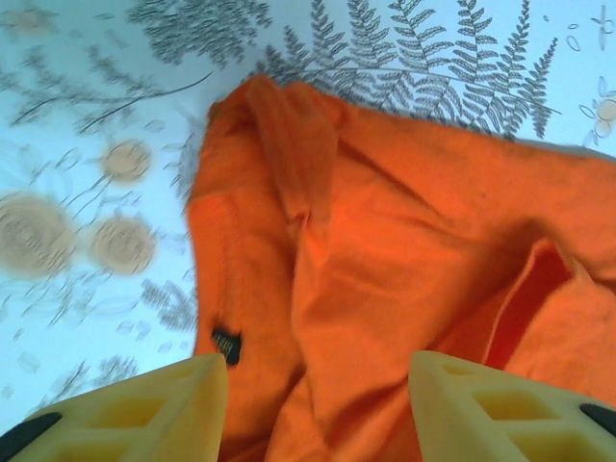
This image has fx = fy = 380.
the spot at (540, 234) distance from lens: 197 mm.
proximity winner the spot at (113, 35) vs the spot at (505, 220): The spot at (113, 35).
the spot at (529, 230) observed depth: 196 mm.
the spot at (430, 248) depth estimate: 186 mm.
